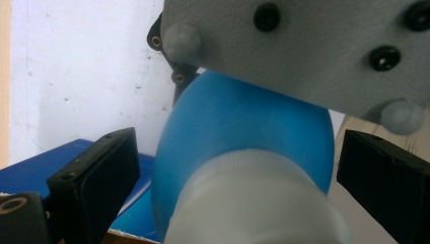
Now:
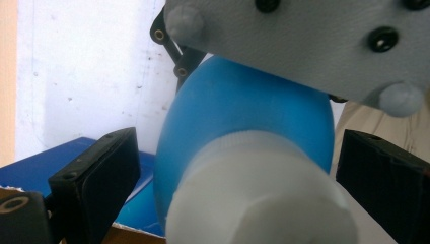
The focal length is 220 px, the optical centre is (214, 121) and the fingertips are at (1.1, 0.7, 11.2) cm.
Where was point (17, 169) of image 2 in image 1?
[14, 173]
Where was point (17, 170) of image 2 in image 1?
[14, 174]
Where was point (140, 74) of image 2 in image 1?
[139, 74]
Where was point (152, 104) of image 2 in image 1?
[152, 104]
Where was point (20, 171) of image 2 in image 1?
[17, 175]
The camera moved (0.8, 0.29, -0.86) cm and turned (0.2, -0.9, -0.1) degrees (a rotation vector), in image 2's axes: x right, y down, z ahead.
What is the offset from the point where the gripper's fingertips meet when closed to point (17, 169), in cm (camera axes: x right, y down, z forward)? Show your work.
In image 1: (14, 173)
Lens distortion: small
Without the rotation = (14, 173) rotated by (-0.2, 0.9, 0.1) degrees = (20, 173)
Parallax in y = 173 - 169 = 4 px, too small to triangulate
Depth by eye ≈ 23.6 cm
Right of the camera ≈ -21.3 cm
Down from the camera ≈ 5.1 cm
Offset = (right, down, depth) - fingertips = (-21.3, 5.1, 23.6) - (1.1, 0.7, 11.2) = (-22.4, 4.4, 12.4) cm
Between the fingers? no
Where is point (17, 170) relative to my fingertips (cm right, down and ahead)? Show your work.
In image 1: (14, 174)
Lens distortion: small
Without the rotation = (14, 174) rotated by (-0.2, 0.9, 0.1) degrees = (20, 174)
Parallax in y = 174 - 170 = 4 px, too small to triangulate
Depth by eye ≈ 23.5 cm
Right of the camera ≈ -21.2 cm
Down from the camera ≈ 5.2 cm
Offset = (right, down, depth) - fingertips = (-21.2, 5.2, 23.5) - (1.1, 0.7, 11.2) = (-22.3, 4.5, 12.3) cm
Between the fingers? no
